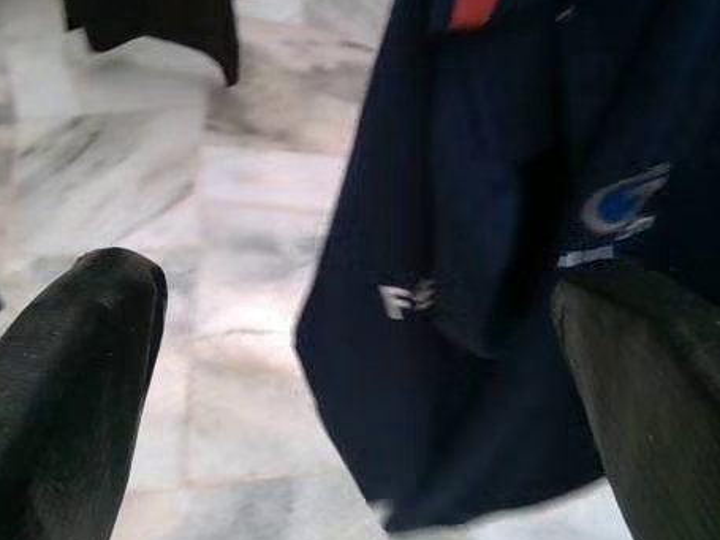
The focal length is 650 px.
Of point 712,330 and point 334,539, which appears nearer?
point 712,330

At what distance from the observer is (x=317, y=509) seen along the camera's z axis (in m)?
0.75

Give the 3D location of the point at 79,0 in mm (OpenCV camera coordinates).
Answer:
(-450, -433, 973)

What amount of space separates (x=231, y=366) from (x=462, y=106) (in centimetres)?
71.1

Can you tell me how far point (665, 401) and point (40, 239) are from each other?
3.312 feet

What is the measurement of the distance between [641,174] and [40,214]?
96.9 cm

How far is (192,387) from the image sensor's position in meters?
0.82

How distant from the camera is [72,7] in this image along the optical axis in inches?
38.86

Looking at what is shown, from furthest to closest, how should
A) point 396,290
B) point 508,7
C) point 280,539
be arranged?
point 280,539 → point 396,290 → point 508,7

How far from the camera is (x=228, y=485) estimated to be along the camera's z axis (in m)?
0.76

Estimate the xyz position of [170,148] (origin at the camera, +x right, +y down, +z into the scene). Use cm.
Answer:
(-31.8, -20.4, 103.7)

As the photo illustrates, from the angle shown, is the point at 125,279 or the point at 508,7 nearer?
the point at 125,279

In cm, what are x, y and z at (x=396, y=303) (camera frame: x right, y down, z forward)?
(1.5, 1.4, 26.9)

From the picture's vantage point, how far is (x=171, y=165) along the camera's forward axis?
3.329ft

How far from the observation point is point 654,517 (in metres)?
0.08

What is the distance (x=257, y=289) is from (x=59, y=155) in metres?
0.44

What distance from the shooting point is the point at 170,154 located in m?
1.03

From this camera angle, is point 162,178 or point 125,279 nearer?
point 125,279

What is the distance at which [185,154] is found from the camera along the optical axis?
103.0 cm

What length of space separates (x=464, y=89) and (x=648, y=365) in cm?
11.7

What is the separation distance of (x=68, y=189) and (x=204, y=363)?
394mm

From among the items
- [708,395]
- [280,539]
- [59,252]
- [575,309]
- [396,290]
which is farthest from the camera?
[59,252]

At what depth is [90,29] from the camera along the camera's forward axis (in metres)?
1.02
